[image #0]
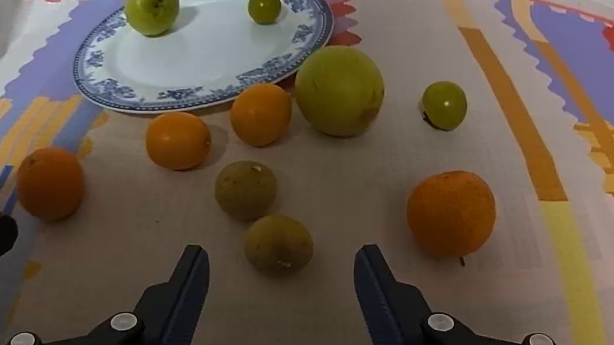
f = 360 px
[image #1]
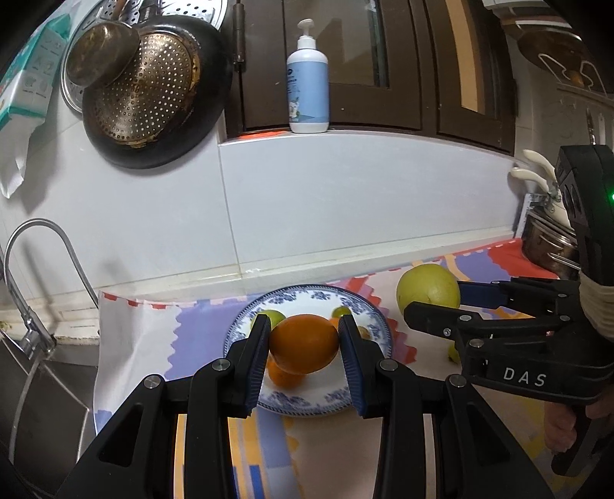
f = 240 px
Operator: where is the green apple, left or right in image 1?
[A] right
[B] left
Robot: [A]
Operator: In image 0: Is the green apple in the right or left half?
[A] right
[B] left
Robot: [B]
